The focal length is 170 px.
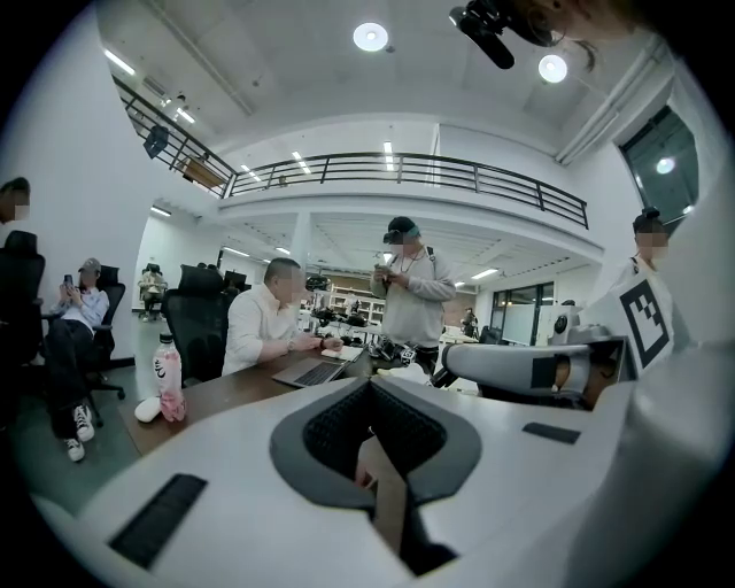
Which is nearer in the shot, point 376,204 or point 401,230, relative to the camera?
point 401,230

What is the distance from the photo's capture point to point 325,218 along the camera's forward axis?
2664mm

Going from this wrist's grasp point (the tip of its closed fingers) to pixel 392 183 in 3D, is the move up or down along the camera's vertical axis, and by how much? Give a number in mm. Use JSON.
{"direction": "up", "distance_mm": 1635}

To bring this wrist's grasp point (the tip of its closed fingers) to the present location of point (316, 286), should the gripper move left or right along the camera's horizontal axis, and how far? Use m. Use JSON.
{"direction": "left", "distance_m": 0.769}

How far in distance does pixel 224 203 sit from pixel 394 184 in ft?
11.060

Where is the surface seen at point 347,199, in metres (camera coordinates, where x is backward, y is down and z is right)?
(-2.372, -1.394, -0.303)

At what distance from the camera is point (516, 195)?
7.288 feet

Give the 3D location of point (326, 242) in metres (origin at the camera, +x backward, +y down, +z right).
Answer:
(-4.207, -1.271, -1.035)

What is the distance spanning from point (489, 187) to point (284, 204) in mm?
3467

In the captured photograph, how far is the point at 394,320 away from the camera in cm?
121.6

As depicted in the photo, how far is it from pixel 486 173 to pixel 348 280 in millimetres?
4508

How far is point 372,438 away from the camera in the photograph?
367mm

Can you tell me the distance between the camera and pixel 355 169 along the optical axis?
2.620 meters

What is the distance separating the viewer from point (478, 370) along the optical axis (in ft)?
0.306

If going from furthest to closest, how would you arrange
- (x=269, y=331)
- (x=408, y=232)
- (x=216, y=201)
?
(x=216, y=201) → (x=408, y=232) → (x=269, y=331)

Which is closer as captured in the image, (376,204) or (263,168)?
(376,204)

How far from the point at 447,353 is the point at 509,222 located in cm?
296.5

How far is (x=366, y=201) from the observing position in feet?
7.604

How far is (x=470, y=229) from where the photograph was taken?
222.5cm

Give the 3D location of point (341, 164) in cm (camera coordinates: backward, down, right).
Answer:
(-266.9, -230.1, -46.8)

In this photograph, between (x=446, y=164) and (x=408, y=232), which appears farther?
(x=446, y=164)

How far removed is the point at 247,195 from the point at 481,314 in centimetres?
735.5

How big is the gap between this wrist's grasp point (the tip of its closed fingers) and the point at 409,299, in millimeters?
1119

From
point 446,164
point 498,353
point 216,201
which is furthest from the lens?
point 216,201

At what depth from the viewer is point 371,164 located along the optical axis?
2.584 m

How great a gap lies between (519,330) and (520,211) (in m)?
4.267

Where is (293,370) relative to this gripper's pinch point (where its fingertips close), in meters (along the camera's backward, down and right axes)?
(-0.581, 0.286, -0.335)
